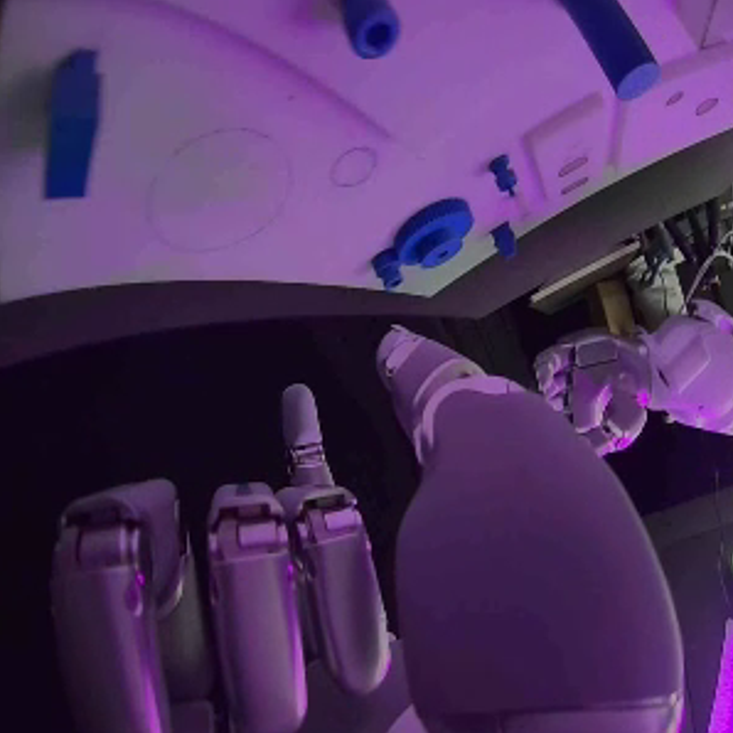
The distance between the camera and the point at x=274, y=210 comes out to 16.1 cm.
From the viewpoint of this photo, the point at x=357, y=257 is 24.5 cm away.
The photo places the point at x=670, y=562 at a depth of 158.8 cm.
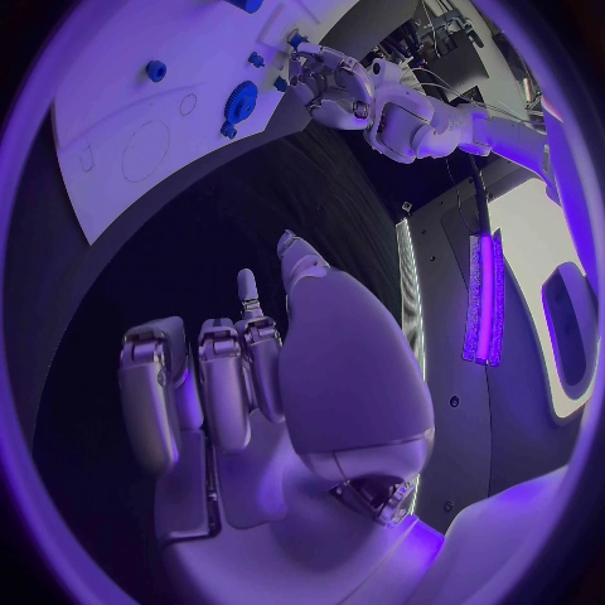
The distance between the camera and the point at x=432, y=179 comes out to 201.7 cm.
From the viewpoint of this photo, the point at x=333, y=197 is 121.3 cm away.
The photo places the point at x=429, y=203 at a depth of 225.5 cm.
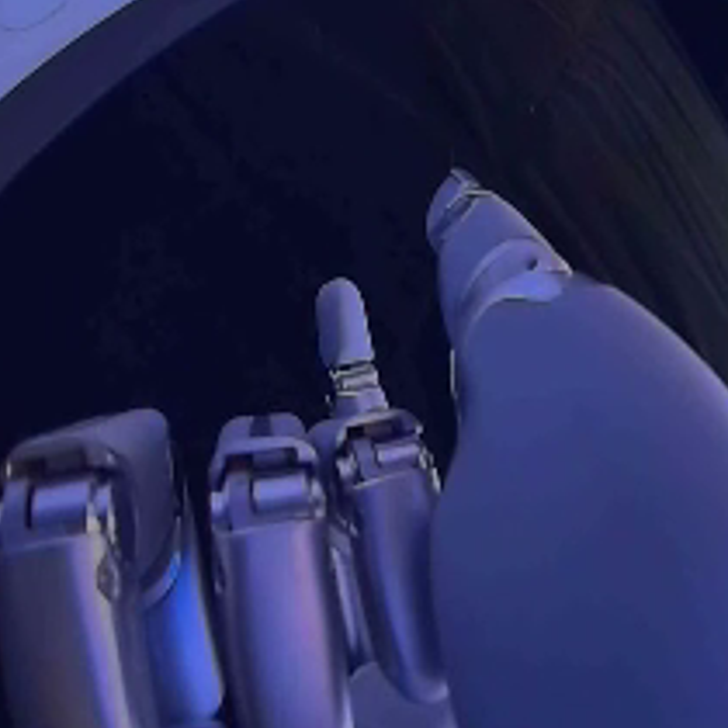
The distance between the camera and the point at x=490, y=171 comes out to 79.9 cm.
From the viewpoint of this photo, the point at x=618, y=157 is 112.9 cm away.
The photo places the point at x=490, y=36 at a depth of 92.4 cm.
